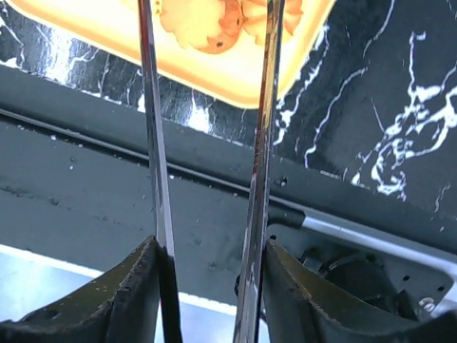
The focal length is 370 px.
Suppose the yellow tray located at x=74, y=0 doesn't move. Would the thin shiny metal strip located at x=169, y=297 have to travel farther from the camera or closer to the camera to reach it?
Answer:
Farther.
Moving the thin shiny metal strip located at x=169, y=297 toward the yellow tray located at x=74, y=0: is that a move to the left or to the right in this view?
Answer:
Left.
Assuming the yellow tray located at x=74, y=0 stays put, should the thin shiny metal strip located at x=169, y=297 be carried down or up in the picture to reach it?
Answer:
Up.
